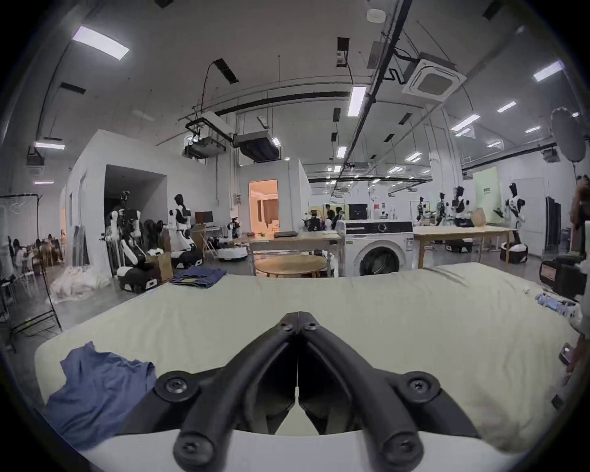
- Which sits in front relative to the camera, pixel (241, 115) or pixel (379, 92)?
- pixel (379, 92)
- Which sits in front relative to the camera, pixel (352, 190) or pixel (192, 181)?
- pixel (192, 181)
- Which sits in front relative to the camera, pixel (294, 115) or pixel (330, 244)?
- pixel (330, 244)
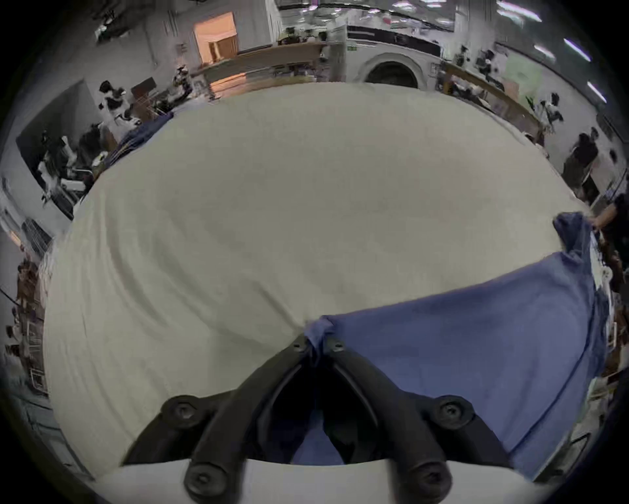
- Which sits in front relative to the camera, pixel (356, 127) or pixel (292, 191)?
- pixel (292, 191)
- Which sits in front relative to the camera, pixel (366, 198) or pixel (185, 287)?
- pixel (185, 287)
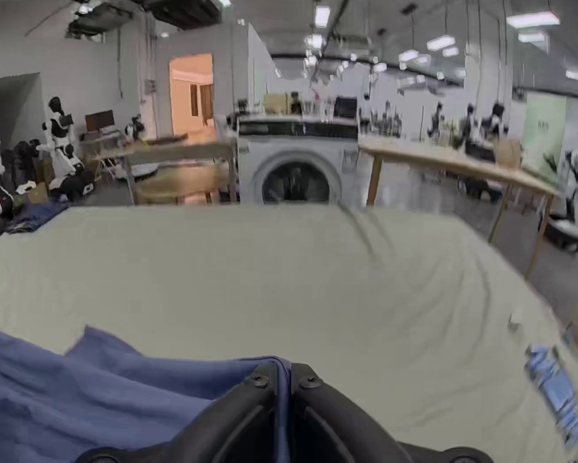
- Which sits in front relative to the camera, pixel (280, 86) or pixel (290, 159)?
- pixel (290, 159)
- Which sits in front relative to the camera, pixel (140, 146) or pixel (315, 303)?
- pixel (315, 303)
